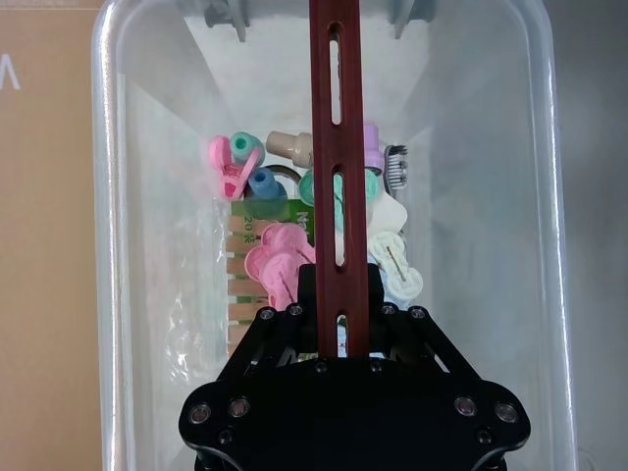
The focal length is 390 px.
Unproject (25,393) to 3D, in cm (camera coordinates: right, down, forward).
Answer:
(-33.3, 18.3, 44.2)

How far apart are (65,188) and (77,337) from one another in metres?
0.170

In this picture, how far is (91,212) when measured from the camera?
42.9cm

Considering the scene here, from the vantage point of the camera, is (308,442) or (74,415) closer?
(308,442)

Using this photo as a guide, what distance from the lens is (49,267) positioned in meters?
0.431

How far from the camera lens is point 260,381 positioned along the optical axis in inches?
4.62

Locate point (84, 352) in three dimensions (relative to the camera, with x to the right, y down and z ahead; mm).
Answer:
(-263, 135, 442)

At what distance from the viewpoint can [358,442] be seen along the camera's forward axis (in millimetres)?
99

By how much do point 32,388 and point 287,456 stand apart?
0.485 meters

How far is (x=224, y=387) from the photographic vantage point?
11.5 centimetres

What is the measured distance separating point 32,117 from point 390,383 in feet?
1.567

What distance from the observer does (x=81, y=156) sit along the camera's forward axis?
42.2cm

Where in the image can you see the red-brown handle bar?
[337,146]

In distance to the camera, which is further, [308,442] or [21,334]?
[21,334]

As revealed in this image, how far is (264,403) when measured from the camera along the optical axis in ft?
0.360

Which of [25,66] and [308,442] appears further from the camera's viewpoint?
[25,66]

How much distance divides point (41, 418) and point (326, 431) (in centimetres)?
49.6

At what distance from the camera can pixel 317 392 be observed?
0.113m
